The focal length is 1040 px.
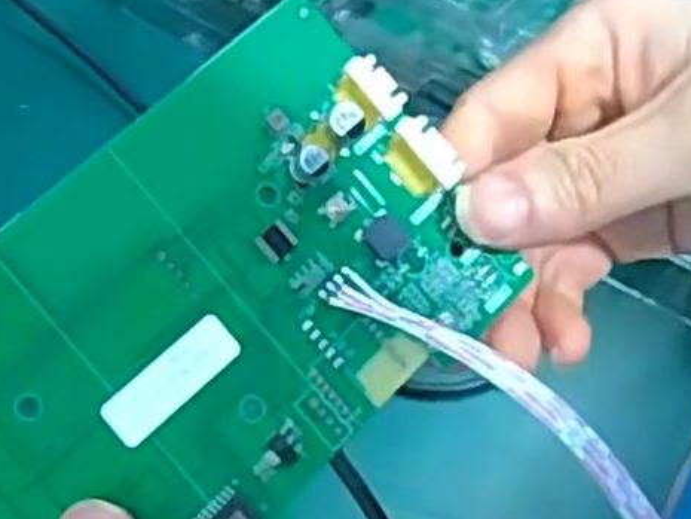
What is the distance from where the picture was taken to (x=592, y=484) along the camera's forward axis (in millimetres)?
433

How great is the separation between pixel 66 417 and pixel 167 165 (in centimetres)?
5.4

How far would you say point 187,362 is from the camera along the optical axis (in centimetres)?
20.4

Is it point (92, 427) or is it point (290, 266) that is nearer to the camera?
point (92, 427)

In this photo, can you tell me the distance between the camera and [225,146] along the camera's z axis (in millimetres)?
215

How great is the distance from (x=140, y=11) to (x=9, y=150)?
4.79 inches

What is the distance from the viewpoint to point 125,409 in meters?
0.198

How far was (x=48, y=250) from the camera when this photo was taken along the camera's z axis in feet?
0.645

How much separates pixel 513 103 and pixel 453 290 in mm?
44

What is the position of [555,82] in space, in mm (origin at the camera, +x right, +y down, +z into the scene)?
(45, -39, 233)

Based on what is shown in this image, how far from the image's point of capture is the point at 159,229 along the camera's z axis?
0.206 metres

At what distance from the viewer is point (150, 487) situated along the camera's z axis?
198mm

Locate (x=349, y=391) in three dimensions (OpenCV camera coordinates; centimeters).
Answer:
(0.1, 2.7, 21.6)

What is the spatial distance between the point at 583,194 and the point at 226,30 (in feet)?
1.212

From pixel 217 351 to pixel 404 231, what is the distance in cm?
5.0

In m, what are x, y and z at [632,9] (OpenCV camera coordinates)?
(0.063, -0.055, 0.238)

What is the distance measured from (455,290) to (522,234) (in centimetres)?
1.9

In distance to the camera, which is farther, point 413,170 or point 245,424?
point 413,170

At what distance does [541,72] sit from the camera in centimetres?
23.3

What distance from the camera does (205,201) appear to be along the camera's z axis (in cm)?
21.1
